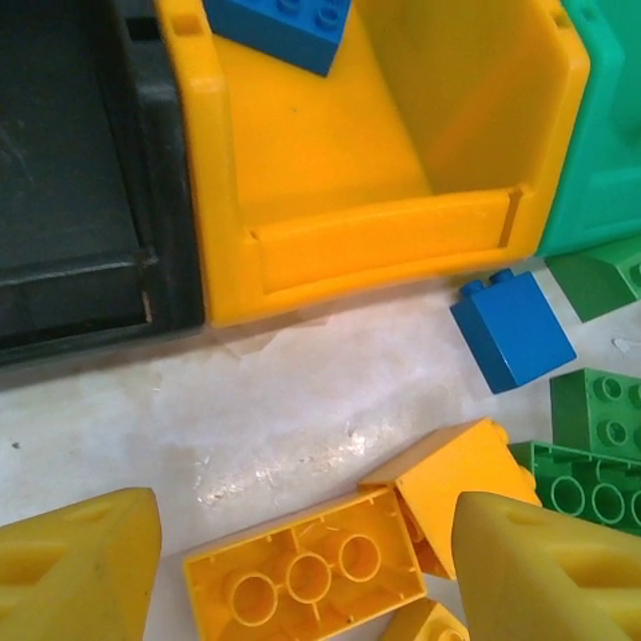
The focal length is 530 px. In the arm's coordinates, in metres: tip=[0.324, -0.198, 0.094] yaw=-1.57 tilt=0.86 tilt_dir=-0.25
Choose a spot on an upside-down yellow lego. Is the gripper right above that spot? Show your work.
Upside-down yellow lego: pixel (286, 588)
Going straight down, the gripper lands at: (233, 521)
Gap right in the image: about 0.013 m
Gap up in the image: about -0.017 m
Image right, in the arm's axes = (cos(yaw), sin(yaw)) = (cos(-1.57), sin(-1.57)) = (0.001, -1.000)
Image up, in the arm's axes = (-sin(yaw), cos(yaw)) = (1.000, 0.001)
Move = gap right * image right + gap up * image up = 0.013 * (0.001, -1.000) + (-0.017) * (1.000, 0.001) = (-0.017, -0.013) m
Goal = tip + move = (0.324, -0.198) + (-0.017, -0.013) = (0.307, -0.211) m
Length of the move = sqrt((-0.017)^2 + (-0.013)^2) = 0.021 m
Lined up (within 0.02 m)? 0.021 >= 0.02, so no
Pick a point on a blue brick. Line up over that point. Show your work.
Blue brick: pixel (512, 327)
Going straight down, the gripper lands at: (233, 521)
Gap right in the image: about 0.098 m
Gap up in the image: about 0.069 m
Image right, in the arm's axes = (cos(yaw), sin(yaw)) = (cos(-1.57), sin(-1.57)) = (0.001, -1.000)
Image up, in the arm's axes = (-sin(yaw), cos(yaw)) = (1.000, 0.001)
Move = gap right * image right + gap up * image up = 0.098 * (0.001, -1.000) + 0.069 * (1.000, 0.001) = (0.069, -0.098) m
Goal = tip + move = (0.324, -0.198) + (0.069, -0.098) = (0.393, -0.296) m
Length of the move = sqrt(0.069^2 + (-0.098)^2) = 0.120 m
Already lined up (within 0.02 m)? 0.120 >= 0.02, so no
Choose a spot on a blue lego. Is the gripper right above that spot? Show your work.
Blue lego: pixel (278, 27)
Going straight down, the gripper lands at: (233, 521)
Gap right in the image: about 0.003 m
Gap up in the image: about 0.185 m
Image right, in the arm's axes = (cos(yaw), sin(yaw)) = (cos(-1.57), sin(-1.57)) = (0.001, -1.000)
Image up, in the arm's axes = (-sin(yaw), cos(yaw)) = (1.000, 0.001)
Move = gap right * image right + gap up * image up = 0.003 * (0.001, -1.000) + 0.185 * (1.000, 0.001) = (0.185, -0.003) m
Goal = tip + move = (0.324, -0.198) + (0.185, -0.003) = (0.509, -0.201) m
Length of the move = sqrt(0.185^2 + (-0.003)^2) = 0.185 m
Lined up (within 0.02 m)? 0.185 >= 0.02, so no
